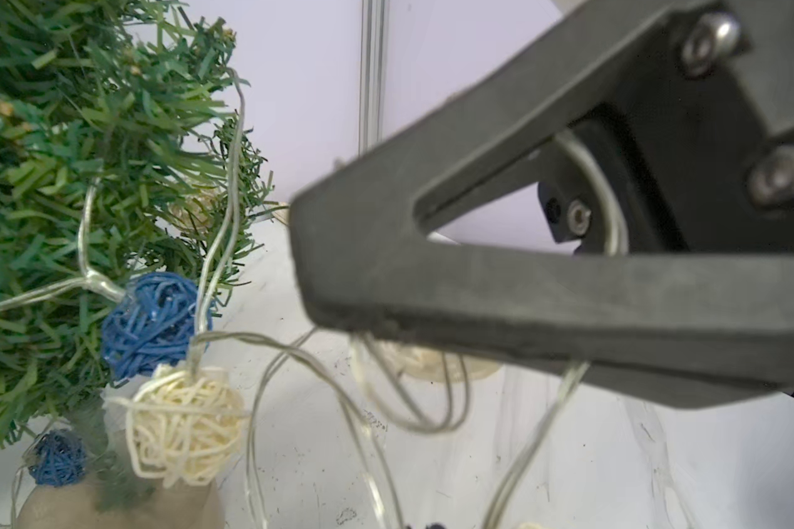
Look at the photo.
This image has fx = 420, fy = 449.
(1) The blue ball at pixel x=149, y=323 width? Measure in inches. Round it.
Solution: 1 in
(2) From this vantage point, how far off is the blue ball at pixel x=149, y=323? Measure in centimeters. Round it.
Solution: 12 cm
